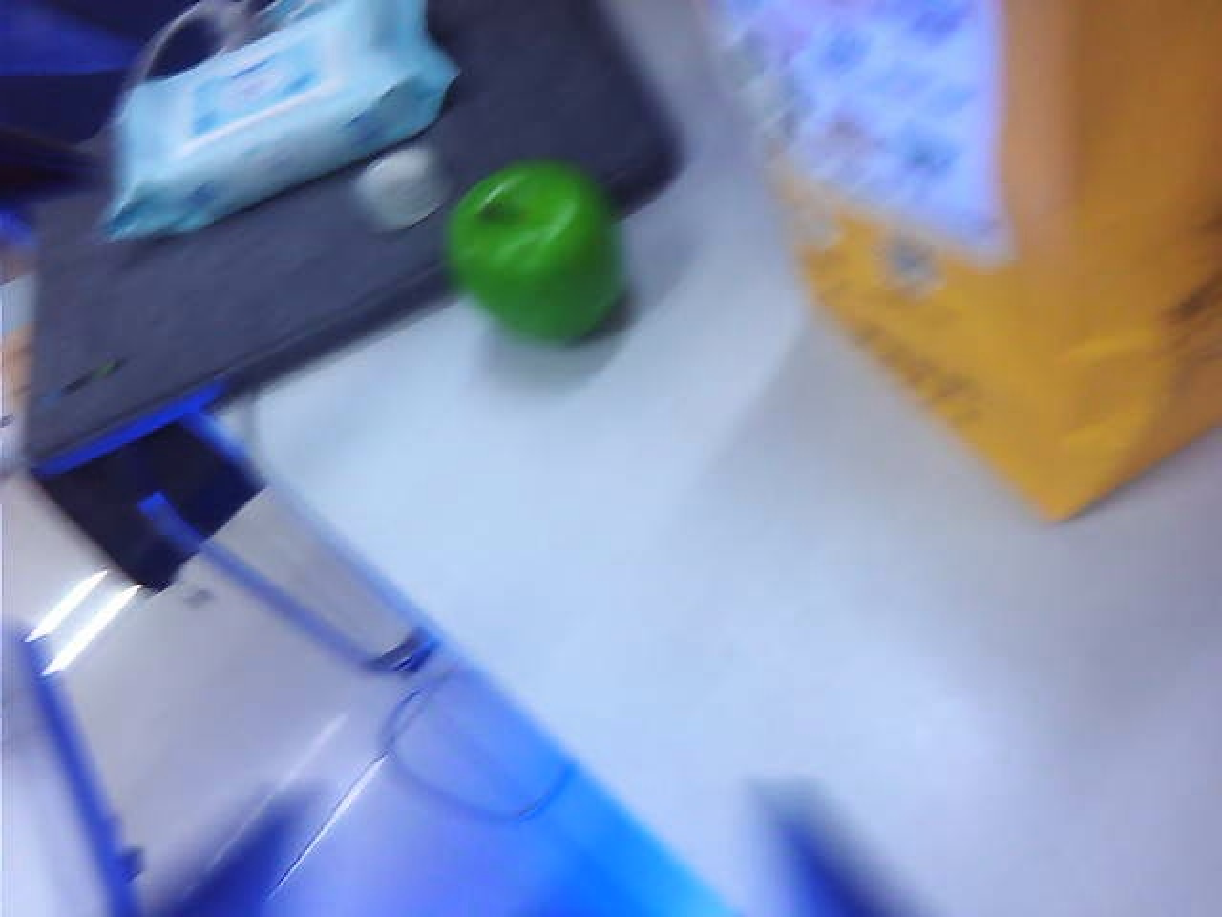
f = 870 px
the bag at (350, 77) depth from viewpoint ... 52 centimeters
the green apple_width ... 8 centimeters
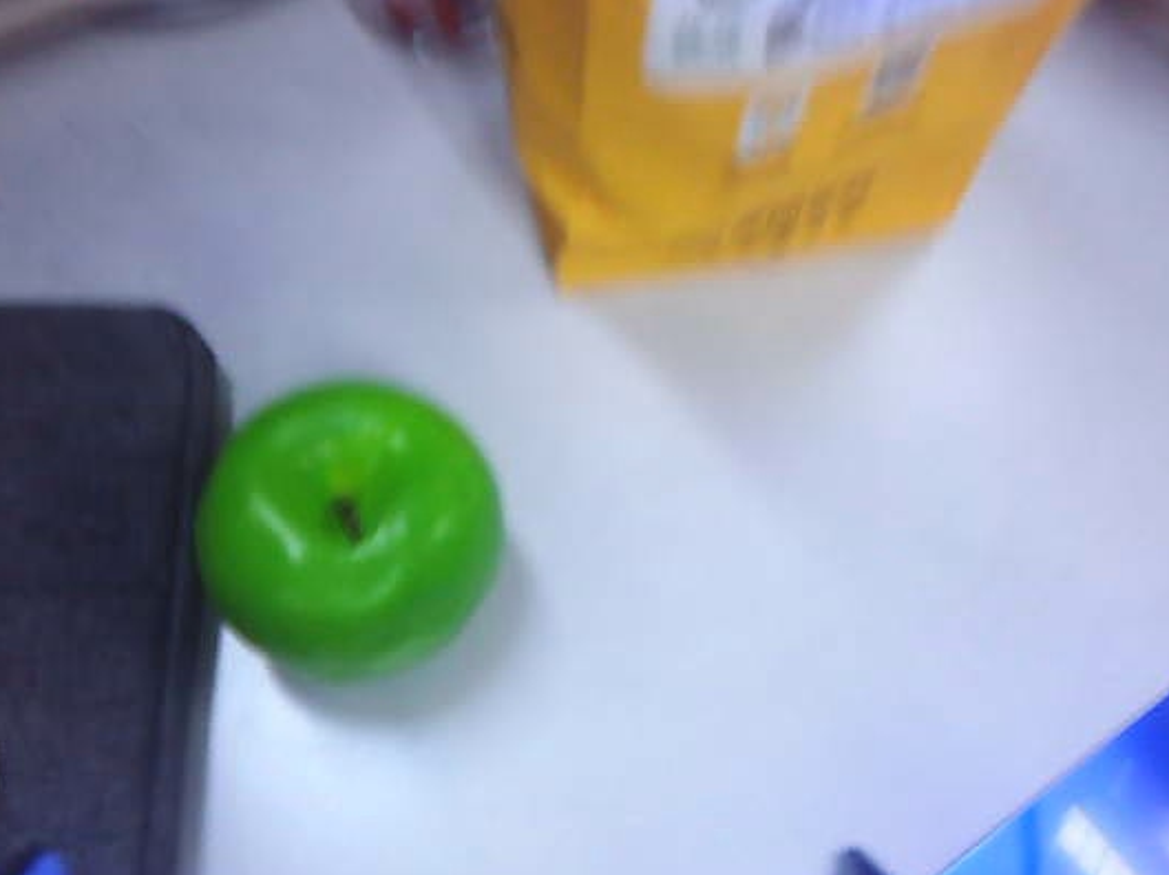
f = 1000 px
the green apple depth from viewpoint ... 24 centimeters
